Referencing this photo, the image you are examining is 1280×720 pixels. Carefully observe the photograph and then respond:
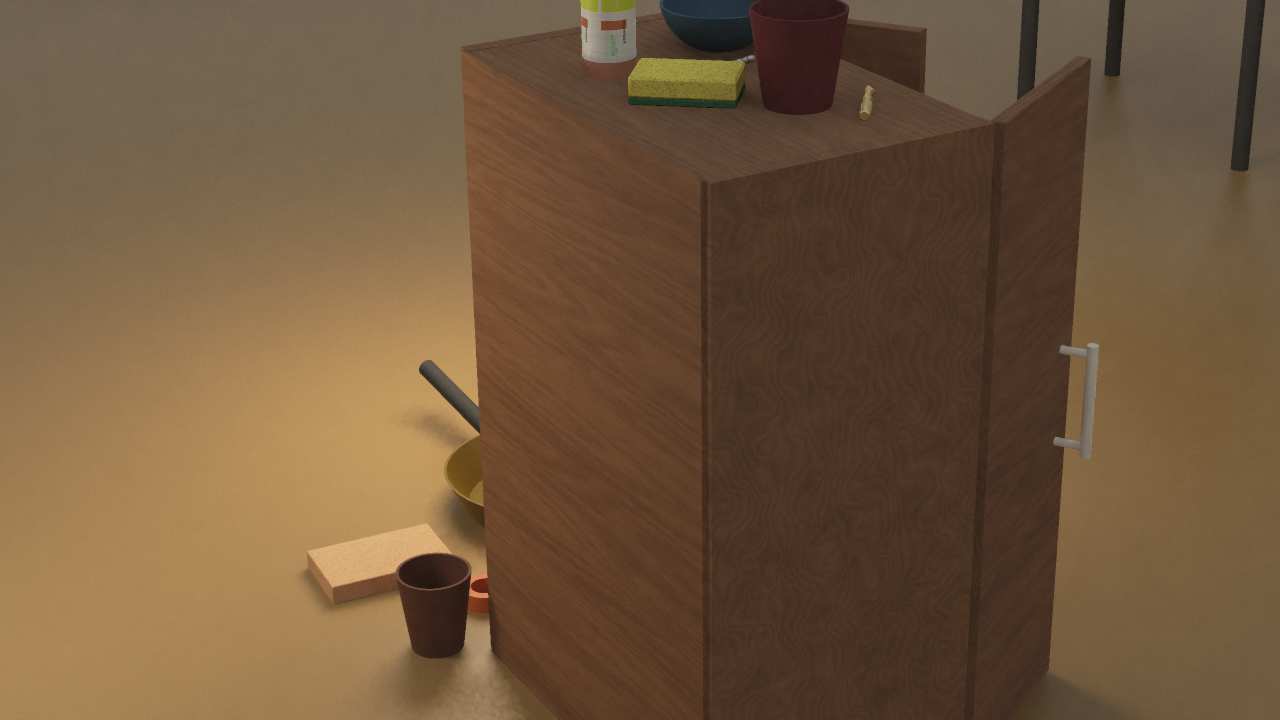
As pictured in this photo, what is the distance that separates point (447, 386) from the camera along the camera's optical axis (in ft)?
8.917

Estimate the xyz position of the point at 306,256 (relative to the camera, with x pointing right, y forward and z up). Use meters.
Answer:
(-0.496, 3.297, 0.154)

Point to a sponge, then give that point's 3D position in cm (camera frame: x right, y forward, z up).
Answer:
[687, 83], at (3.9, 184.1, 23.0)

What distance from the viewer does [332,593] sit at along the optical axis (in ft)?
7.747

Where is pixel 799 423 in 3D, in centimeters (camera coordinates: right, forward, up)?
(13.0, 180.4, -5.2)

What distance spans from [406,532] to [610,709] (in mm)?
499

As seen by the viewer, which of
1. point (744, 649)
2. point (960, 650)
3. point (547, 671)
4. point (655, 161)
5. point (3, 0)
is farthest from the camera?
point (3, 0)

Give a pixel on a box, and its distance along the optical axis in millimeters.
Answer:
(369, 562), 2405 millimeters

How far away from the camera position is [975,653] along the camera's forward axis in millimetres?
2004

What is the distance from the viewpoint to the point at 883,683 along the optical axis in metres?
1.960

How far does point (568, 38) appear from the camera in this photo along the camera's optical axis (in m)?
2.044

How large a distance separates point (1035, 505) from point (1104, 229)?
1357mm

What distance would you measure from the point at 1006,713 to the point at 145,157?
2.105 m

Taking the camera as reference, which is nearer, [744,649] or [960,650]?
[744,649]

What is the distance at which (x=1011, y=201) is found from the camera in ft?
6.064

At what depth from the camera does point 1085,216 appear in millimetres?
3399

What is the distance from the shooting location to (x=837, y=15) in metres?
1.796

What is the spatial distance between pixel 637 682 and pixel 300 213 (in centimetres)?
166.1

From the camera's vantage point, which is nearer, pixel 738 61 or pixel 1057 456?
pixel 738 61
